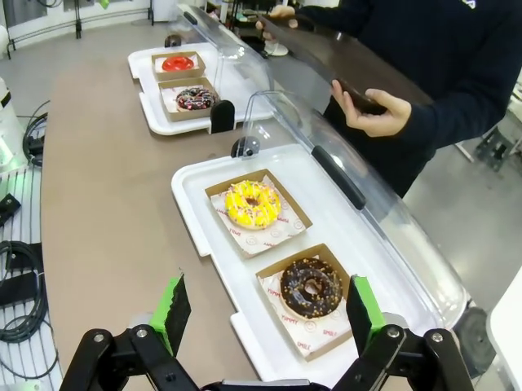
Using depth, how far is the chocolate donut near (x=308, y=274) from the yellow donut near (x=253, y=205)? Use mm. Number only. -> 153
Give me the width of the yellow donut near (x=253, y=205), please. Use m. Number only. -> 0.091
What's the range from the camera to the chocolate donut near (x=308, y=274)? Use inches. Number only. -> 16.2
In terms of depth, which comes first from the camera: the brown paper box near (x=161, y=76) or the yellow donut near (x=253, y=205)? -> yellow donut
